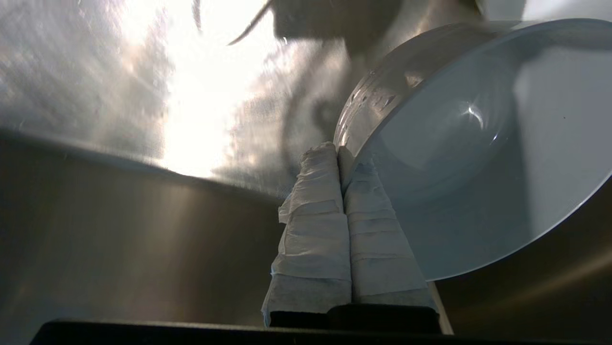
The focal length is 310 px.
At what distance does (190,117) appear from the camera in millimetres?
256

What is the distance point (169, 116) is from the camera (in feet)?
0.834

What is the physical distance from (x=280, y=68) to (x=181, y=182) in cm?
14.5

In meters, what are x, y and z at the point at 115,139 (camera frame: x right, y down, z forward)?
(-0.166, -0.030, 0.263)

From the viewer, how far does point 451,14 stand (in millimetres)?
224

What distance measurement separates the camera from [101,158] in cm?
27.2

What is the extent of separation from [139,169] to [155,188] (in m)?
0.022

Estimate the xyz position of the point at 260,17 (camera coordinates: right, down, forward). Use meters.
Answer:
(-0.034, -0.111, 0.218)

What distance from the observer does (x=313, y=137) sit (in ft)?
0.906

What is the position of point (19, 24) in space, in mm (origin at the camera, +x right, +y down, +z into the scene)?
(-194, -100, 204)

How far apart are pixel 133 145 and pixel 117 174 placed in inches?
1.43

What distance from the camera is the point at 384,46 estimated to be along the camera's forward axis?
0.237 m

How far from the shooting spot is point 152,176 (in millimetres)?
287

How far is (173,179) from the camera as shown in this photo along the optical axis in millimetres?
291

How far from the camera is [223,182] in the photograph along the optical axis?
0.295m

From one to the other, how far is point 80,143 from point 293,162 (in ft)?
0.607
